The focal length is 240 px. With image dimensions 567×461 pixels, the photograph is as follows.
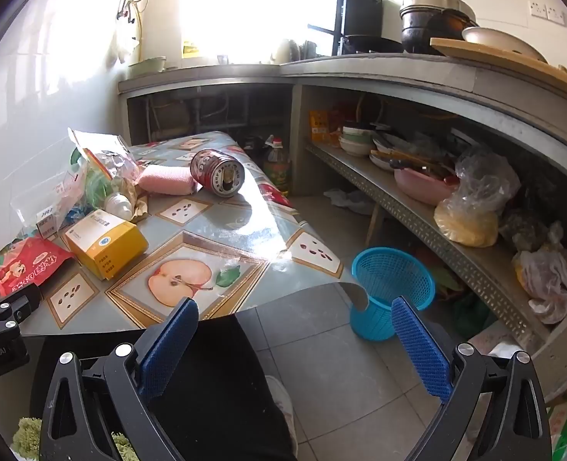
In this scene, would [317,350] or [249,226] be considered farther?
[317,350]

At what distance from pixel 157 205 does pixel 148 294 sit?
187 millimetres

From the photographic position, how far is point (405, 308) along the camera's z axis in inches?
3.63

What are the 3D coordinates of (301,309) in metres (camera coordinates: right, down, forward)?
(0.060, 0.267, 0.771)

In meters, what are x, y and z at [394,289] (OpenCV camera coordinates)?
(0.365, 0.195, 0.700)

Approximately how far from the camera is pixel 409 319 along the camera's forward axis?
8.7 cm

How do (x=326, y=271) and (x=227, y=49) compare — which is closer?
(x=326, y=271)

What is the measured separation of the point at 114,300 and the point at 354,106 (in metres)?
1.336

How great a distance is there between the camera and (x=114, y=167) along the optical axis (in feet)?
0.952

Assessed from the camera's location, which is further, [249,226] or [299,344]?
[299,344]

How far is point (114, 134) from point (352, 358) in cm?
146.3

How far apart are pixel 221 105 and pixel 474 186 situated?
5.082ft

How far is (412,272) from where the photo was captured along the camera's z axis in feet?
2.092

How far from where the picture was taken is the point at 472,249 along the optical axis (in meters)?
0.439

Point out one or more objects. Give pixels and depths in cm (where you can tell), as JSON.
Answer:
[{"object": "grey tiled floor", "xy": [347, 386], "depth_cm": 54.0}, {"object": "blue plastic mesh wastebasket", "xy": [389, 290]}, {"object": "perforated metal shelf", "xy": [443, 232], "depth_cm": 48.5}]

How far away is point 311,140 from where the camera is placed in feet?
3.787

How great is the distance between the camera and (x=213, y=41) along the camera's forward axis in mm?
1326

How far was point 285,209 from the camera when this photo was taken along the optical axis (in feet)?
1.082
